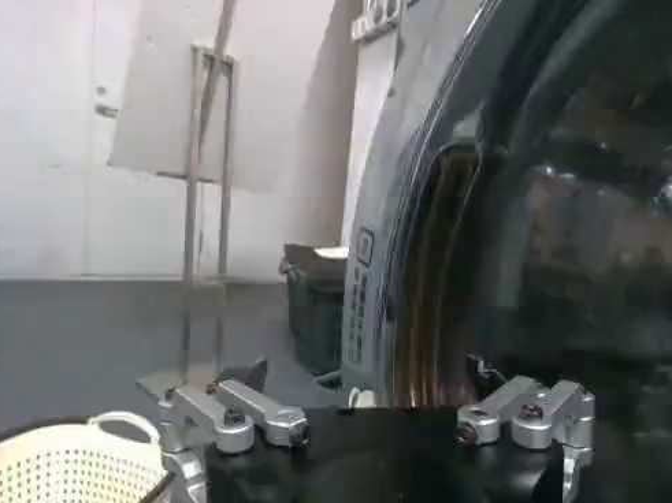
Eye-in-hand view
How far off is the spot at pixel x=119, y=196 from the spot at pixel x=92, y=253? In m, please.
Answer: 0.39 m
How far off is the spot at pixel x=257, y=276 from the spot at pixel x=25, y=341? In m, please.
Answer: 1.50 m
How far off is the spot at pixel x=14, y=231 from the spot at pixel x=174, y=40? In m, please.
Answer: 2.04 m
Along the viewing direction, how far away is the spot at pixel x=14, y=231? In m, please.
Answer: 2.65 m
The spot at pixel x=174, y=40 nearer to the lens than the spot at pixel x=25, y=341? (Y/N)
Answer: Y
For this image, is the spot at pixel x=119, y=196 less than 1 m away from the camera? (Y/N)
Answer: N
i need the depth for the spot at pixel x=279, y=392
In m, please.
Answer: 1.51 m
